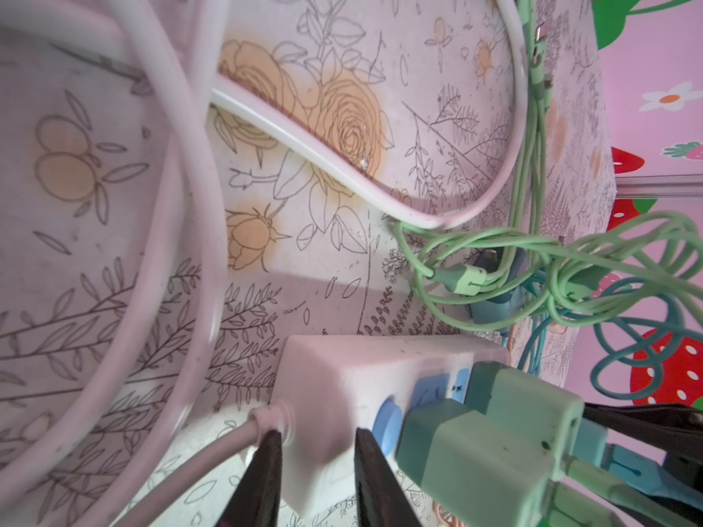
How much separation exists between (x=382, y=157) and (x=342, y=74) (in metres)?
0.033

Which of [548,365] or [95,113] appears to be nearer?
[95,113]

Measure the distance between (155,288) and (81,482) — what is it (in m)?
0.049

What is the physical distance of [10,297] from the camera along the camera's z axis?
0.174ft

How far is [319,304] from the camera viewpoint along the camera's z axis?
11.5 centimetres

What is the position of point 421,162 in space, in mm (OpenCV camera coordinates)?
(33, -45, 148)

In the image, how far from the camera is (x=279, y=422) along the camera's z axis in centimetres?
8.8

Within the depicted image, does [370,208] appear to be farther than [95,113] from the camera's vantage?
Yes

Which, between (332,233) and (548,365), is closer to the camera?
(332,233)

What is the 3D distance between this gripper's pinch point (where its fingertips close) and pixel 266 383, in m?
0.027

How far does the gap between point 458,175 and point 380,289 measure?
0.082 m

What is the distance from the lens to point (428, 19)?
0.441ft

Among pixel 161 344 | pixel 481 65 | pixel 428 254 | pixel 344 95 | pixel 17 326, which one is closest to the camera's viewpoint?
pixel 17 326

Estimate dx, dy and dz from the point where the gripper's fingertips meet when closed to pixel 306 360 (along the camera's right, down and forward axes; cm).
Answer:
(-0.6, -2.3, 0.2)

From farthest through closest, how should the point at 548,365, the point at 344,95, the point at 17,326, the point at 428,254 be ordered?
the point at 548,365, the point at 428,254, the point at 344,95, the point at 17,326

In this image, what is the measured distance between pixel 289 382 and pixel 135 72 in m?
0.090

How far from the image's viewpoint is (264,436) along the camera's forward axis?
0.083 metres

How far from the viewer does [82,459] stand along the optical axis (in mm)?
65

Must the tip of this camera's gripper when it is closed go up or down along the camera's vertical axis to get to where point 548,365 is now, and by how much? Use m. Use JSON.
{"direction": "down", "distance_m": 0.091}

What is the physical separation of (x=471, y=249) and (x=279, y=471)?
0.514ft

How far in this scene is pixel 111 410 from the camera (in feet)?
0.226

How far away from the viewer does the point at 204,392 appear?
0.282 feet

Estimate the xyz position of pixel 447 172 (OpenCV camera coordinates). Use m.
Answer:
(0.051, -0.046, 0.166)

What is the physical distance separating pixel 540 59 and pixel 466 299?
0.487ft

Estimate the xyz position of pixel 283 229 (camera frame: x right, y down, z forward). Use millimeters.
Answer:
(-23, -10, 98)

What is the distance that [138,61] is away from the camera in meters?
0.063

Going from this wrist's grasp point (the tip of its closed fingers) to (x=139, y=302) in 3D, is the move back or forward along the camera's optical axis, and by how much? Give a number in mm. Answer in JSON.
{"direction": "back", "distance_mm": 24}
